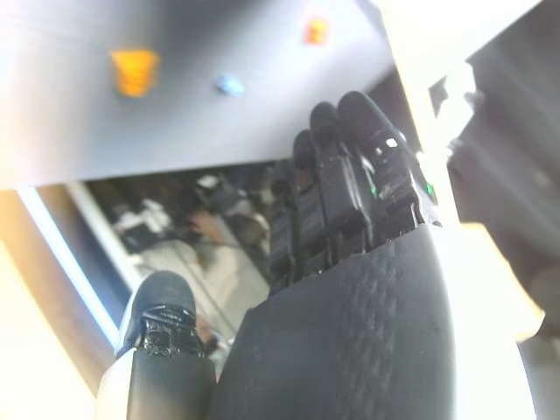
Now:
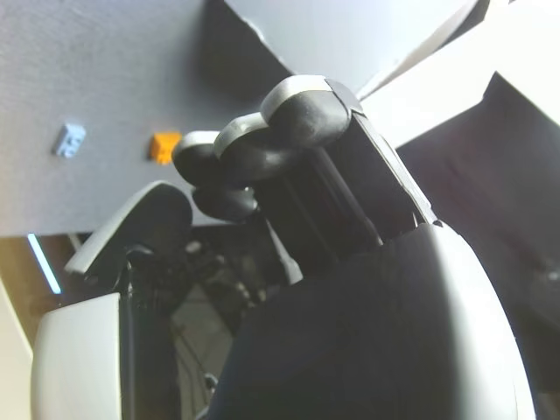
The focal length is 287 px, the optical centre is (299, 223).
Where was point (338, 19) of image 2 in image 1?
out of view
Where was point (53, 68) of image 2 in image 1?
out of view
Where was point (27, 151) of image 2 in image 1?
out of view
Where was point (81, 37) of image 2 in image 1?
out of view
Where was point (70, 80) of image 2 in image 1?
out of view
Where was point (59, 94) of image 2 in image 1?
out of view
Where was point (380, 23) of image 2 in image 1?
out of view
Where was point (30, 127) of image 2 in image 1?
out of view
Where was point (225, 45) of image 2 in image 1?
out of view
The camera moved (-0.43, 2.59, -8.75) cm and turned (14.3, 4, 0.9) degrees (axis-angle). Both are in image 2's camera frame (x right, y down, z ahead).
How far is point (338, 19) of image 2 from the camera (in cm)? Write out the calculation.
Same point in image 1: out of view, so can't triangulate
Estimated depth: about 19.8 cm
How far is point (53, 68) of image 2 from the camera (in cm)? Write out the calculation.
Same point in image 1: out of view, so can't triangulate
Estimated depth: about 22.0 cm
